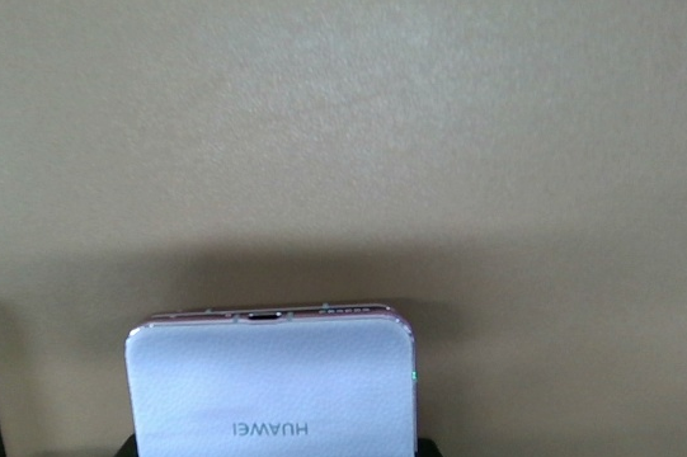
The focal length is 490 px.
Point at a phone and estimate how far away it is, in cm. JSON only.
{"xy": [274, 413], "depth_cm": 12.5}
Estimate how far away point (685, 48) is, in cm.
12.1
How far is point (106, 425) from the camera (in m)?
0.147
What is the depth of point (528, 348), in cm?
13.6
